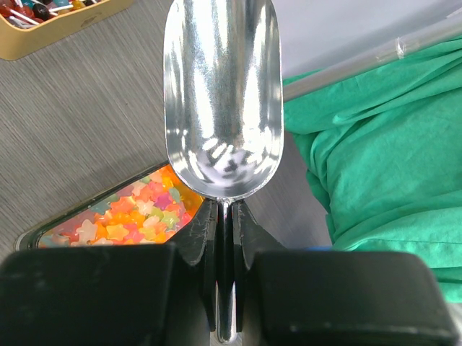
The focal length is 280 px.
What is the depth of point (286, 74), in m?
0.592
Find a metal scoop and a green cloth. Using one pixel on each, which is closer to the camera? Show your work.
Metal scoop: pixel (224, 78), depth ≈ 13.8 cm
Green cloth: pixel (377, 135), depth ≈ 37.6 cm
Comparison: 13.8 < 37.6
Closer: metal scoop
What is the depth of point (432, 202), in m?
0.294
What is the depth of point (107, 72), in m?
0.322
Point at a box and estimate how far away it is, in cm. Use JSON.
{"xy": [18, 42], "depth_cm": 23.3}
